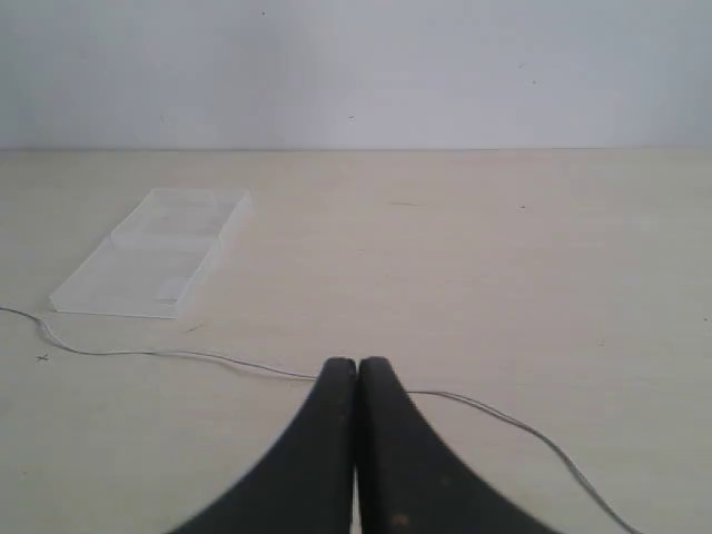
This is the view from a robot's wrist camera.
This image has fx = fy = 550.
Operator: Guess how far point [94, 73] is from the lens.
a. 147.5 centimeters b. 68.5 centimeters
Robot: b
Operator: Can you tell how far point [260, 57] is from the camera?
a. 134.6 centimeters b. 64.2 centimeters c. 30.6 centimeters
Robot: b
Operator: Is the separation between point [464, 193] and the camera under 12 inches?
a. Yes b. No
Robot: b
